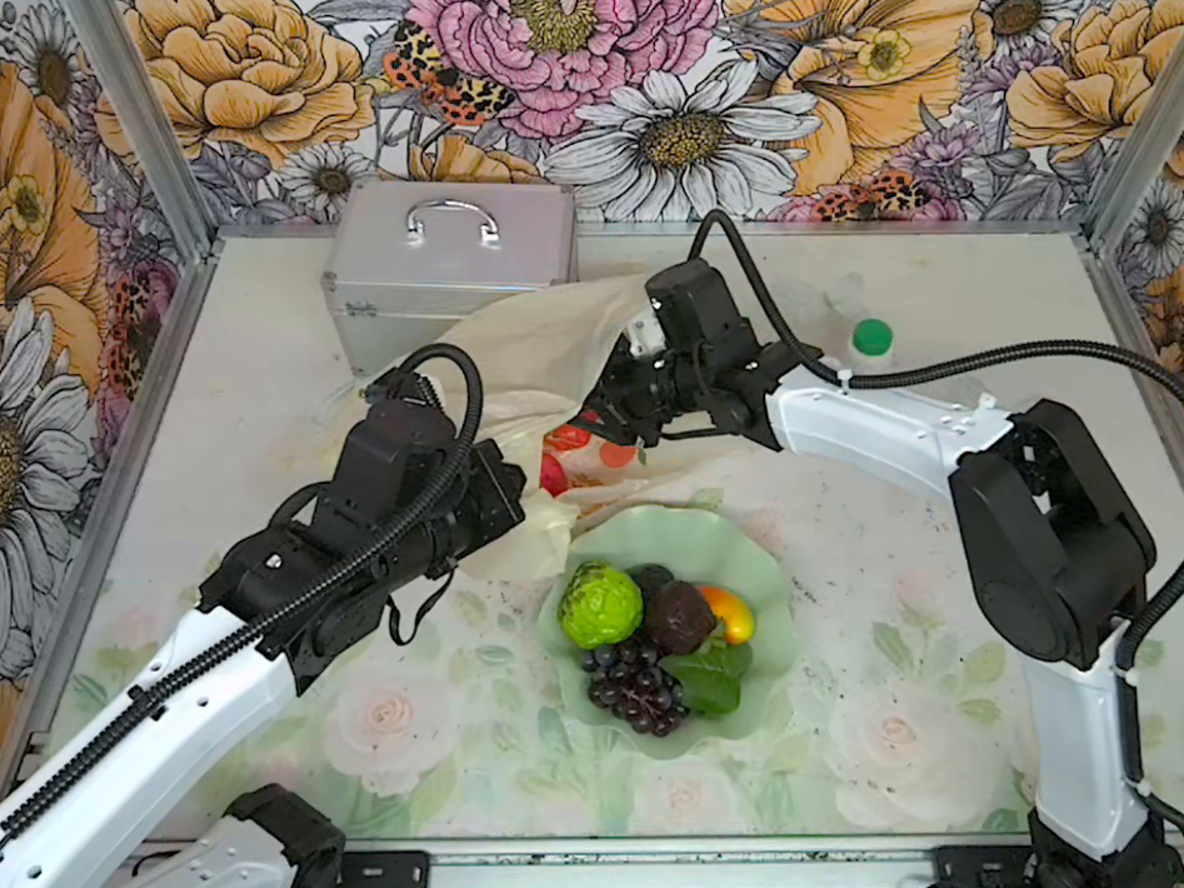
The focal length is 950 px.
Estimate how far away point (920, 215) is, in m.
1.294
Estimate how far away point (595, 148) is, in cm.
119.1
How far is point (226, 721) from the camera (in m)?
0.491
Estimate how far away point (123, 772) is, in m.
0.453
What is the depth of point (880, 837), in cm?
79.8
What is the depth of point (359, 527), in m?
0.573
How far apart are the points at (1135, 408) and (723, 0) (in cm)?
65.8
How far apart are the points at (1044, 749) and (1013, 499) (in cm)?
22.4
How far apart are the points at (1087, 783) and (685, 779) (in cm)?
32.5
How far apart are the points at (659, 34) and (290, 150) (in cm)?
48.6
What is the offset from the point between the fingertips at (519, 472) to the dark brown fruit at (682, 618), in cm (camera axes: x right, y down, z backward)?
13.6, 12.9, -2.4
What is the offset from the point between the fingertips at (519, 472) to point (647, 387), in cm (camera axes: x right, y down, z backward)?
10.7, -6.8, -3.6
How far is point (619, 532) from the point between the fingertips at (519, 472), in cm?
16.7
